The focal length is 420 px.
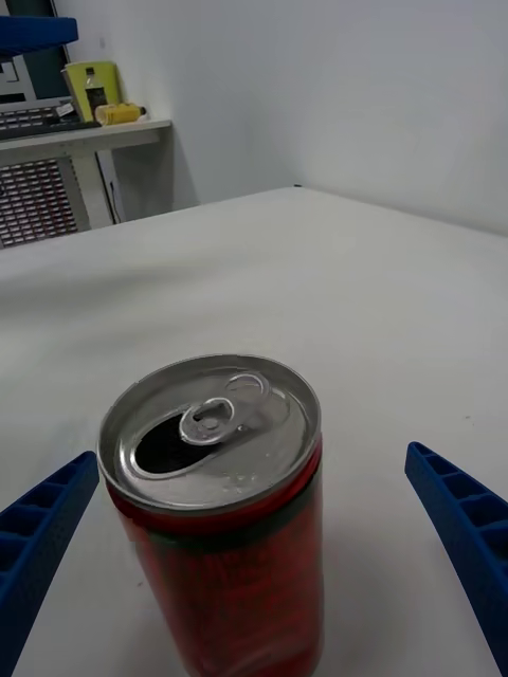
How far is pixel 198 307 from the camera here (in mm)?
386

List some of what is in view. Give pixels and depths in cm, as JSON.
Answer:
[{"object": "can", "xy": [217, 497], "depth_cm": 7.9}, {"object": "shelf", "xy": [116, 133], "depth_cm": 133.0}]

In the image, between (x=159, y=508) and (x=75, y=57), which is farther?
(x=75, y=57)

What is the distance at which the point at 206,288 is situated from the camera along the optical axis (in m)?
0.424

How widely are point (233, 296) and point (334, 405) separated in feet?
0.598

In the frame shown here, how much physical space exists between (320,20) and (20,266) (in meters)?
0.572

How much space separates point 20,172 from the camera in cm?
278.7

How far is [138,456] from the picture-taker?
0.300ft

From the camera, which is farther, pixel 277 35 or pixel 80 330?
pixel 277 35

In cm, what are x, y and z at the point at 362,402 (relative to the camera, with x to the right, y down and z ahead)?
(6.8, 3.7, 25.0)

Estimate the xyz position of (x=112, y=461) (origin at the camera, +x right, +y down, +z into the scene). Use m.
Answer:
(-0.030, 0.026, 0.091)

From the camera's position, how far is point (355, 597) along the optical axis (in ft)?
0.511

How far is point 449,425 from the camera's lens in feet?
0.743

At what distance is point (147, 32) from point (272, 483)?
5.227 feet

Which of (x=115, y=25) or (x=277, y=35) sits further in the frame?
(x=115, y=25)

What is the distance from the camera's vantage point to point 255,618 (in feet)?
0.325

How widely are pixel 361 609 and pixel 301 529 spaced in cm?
9.0

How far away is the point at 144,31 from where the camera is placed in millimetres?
1310
